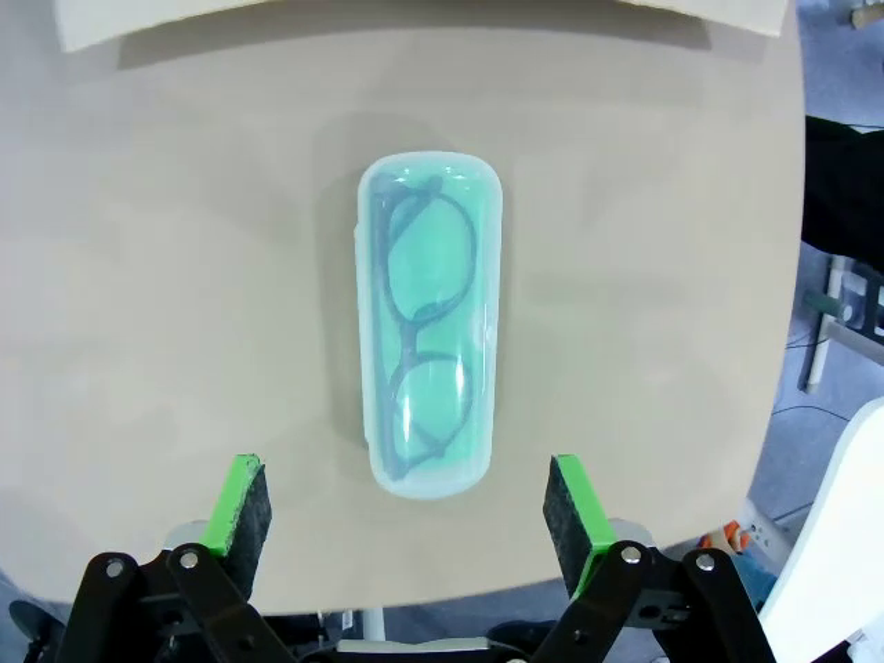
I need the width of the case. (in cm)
6.6 cm
